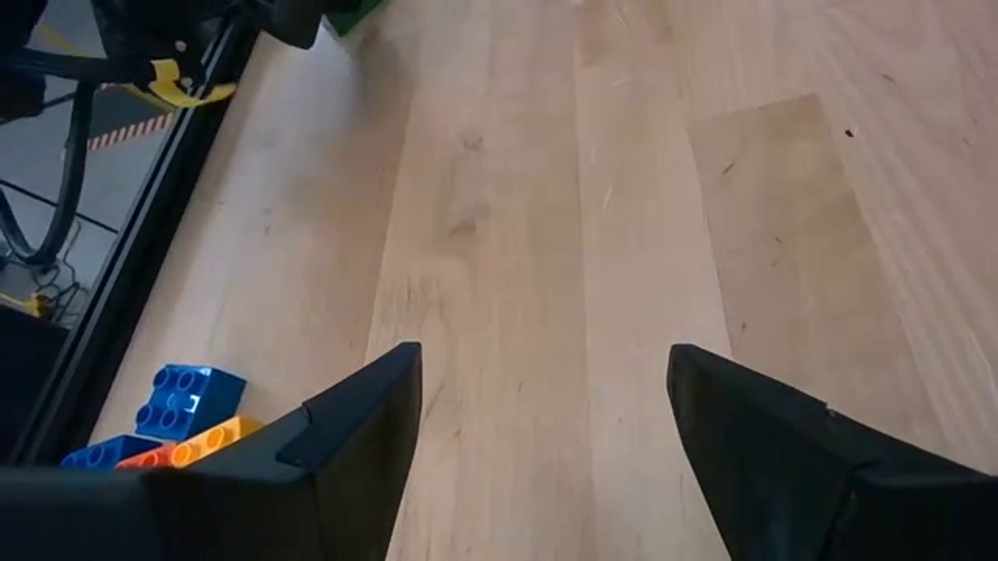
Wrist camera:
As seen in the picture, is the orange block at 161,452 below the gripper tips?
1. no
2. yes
2.
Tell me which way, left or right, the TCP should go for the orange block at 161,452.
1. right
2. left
2.
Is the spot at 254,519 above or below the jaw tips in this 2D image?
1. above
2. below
2.
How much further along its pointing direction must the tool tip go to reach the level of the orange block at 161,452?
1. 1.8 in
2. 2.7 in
2.
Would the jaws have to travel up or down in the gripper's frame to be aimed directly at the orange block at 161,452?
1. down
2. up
1.
